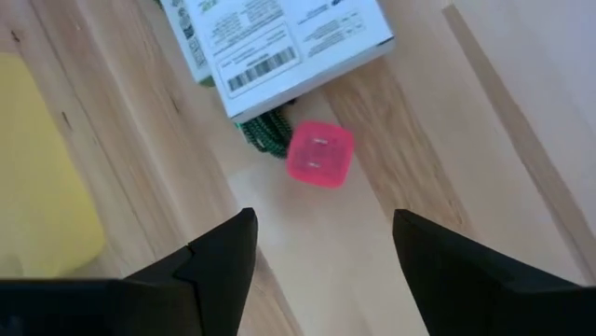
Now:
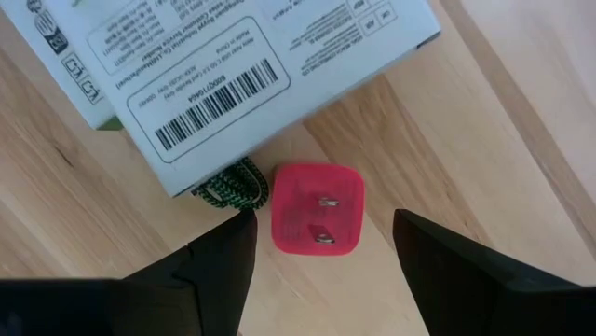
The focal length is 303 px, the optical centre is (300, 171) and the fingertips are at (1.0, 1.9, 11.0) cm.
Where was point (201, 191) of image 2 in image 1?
[248, 132]
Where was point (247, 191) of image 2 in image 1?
[280, 142]
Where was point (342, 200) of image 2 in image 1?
[337, 148]
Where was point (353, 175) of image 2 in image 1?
[348, 134]
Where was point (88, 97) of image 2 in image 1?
[197, 65]
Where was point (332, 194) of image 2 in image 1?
[331, 144]
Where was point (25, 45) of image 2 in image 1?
[172, 33]
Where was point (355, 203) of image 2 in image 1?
[346, 153]
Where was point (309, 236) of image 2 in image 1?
[312, 170]
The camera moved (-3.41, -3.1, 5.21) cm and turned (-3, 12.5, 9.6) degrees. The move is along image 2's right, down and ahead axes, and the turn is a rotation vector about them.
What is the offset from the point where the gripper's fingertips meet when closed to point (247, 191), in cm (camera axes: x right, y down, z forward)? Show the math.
Match in image 1: (280, 142)
Lens distortion: small
With the camera's turn undone = (280, 142) rotated by (3, -12.5, -9.6) degrees = (205, 134)
Parallax in y = 134 - 191 = -57 px
Pixels from centre = 134 - 171 = -37 px
Depth = (focal length × move down - pixels from centre × move ahead) / parallax = (303 × (-3.1) - (-37) × 5.21) / (-57) = (-939.3 - (-192.77)) / (-57) = -746.53 / (-57) = 13.1 cm
Right of the camera = (x - centre x) × depth / focal length = (247 - 300) × 13.1 / 303 = -2.3 cm
Down from the camera = (y - centre y) × depth / focal length = (191 - 171) × 13.1 / 303 = 0.9 cm
From the fingertips = (right, down, depth) - fingertips = (-2.3, 0.9, 13.1) - (1.0, 1.9, 11.0) = (-3.3, -1.0, 2.1) cm
Would closing now pinch that exact spot? no
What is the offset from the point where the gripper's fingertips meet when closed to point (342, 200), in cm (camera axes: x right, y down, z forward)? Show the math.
Match in image 1: (337, 148)
Lens distortion: small
With the camera's turn undone = (337, 148) rotated by (3, -12.5, -9.6) degrees = (265, 132)
Parallax in x = 265 - 342 = -77 px
Pixels from centre = 265 - 300 = -35 px
Depth = (focal length × move right - pixels from centre × move ahead) / parallax = (303 × (-3.41) - (-35) × 5.21) / (-77) = (-1033.23 - (-182.35)) / (-77) = -850.88 / (-77) = 11.1 cm
Right of the camera = (x - centre x) × depth / focal length = (342 - 300) × 11.1 / 303 = 1.5 cm
Down from the camera = (y - centre y) × depth / focal length = (200 - 171) × 11.1 / 303 = 1.1 cm
From the fingertips = (right, down, depth) - fingertips = (1.5, 1.1, 11.1) - (1.0, 1.9, 11.0) = (0.5, -0.8, 0.1) cm
Would closing now pinch that exact spot? yes
